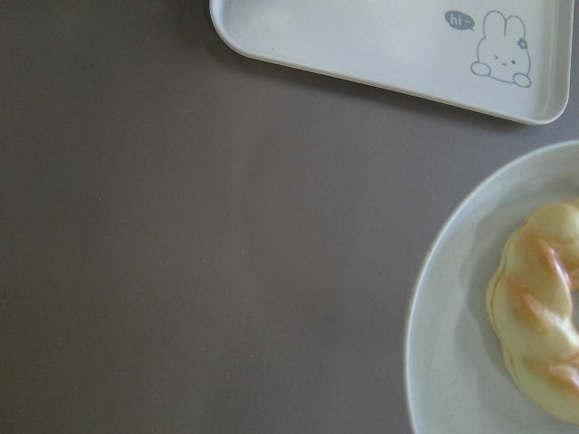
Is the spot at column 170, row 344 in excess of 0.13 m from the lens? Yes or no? yes
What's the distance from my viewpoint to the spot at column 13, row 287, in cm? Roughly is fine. Roughly 27 cm.
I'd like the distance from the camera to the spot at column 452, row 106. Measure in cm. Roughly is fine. Estimated at 35 cm.
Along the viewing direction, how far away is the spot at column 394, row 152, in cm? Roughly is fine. Roughly 33 cm.
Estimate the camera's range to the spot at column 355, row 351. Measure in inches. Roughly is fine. It's 12 in away.
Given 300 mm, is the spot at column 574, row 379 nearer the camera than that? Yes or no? yes
